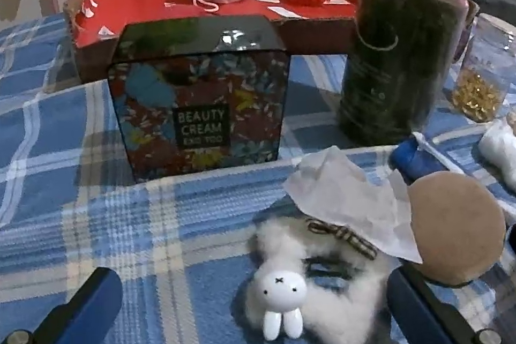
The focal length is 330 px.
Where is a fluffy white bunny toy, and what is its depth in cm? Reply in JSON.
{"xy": [281, 298], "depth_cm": 9.6}
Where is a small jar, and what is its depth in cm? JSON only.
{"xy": [487, 73], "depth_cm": 18.8}
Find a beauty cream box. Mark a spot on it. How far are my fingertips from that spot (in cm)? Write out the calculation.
Where the fingertips would meet: at (253, 262), depth ≈ 13.1 cm
Beauty cream box: at (200, 116), depth ≈ 12.7 cm
Forward = object depth − fingertip depth = 12.7 − 13.1 = -0.4 cm
Right of the fingertips ≈ -2.1 cm
Down from the fingertips ≈ -5.9 cm
Straight-line distance = √(forward² + right² + down²) = √((-0.4)² + (-2.1)² + (-5.9)²) = 6.3 cm
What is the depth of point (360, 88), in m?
0.163
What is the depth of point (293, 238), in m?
0.120
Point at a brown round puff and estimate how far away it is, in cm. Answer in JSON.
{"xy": [455, 228], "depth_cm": 12.1}
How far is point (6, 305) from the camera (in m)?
0.098
